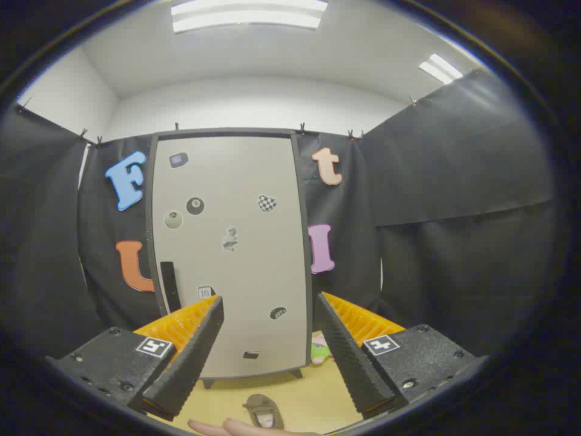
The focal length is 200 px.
Question: Quick one: the surface at [200, 209] nearer the lens than the surface at [405, 251]?
Options: No | Yes
Answer: Yes

Question: How far from the camera would you say the surface at [390, 270] is?
Options: 162.2 cm | 104.3 cm | 252.1 cm | 67.1 cm
Answer: 104.3 cm

Question: between the surface at [401, 267] and the surface at [159, 251] which is further from camera
Options: the surface at [159, 251] | the surface at [401, 267]
Answer: the surface at [401, 267]

Question: Give me the depth of the surface at [359, 182].
Options: 459.3 cm | 190.5 cm | 122.7 cm | 295.8 cm
Answer: 122.7 cm

Question: Depth of the surface at [363, 170] from the viewer?
Options: 219.1 cm | 120.0 cm | 65.7 cm | 36.0 cm
Answer: 120.0 cm

